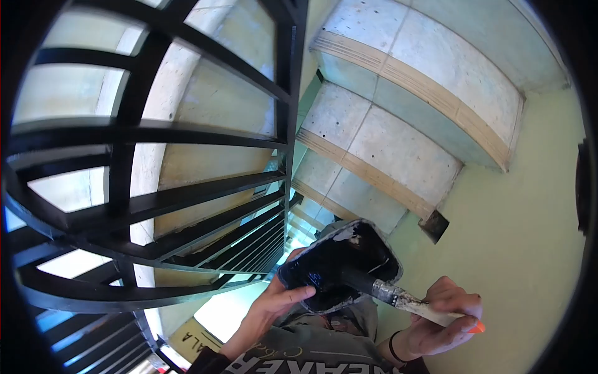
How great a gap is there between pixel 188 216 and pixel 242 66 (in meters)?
0.31

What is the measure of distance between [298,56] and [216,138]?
0.20 meters

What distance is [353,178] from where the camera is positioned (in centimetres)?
93.5

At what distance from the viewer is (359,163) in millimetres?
653

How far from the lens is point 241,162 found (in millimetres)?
440

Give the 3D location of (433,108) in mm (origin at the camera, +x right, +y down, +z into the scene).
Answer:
(303, -178, 324)

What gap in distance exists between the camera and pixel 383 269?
25.2 centimetres

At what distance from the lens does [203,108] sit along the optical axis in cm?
24.0

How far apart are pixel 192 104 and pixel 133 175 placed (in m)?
0.19

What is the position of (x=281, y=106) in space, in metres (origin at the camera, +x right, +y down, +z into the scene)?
(-0.037, -0.174, 0.381)

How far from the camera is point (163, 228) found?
11.39 inches

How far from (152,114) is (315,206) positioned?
1187 mm

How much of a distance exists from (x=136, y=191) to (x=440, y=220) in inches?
39.42

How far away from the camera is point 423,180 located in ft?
1.89

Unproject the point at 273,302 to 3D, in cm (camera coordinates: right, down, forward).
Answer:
(-4.2, 19.0, 27.6)

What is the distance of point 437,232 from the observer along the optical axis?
2.137 feet

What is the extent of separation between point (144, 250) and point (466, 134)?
0.69m

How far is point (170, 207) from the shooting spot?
23.3 cm

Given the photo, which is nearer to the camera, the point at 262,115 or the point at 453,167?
the point at 262,115
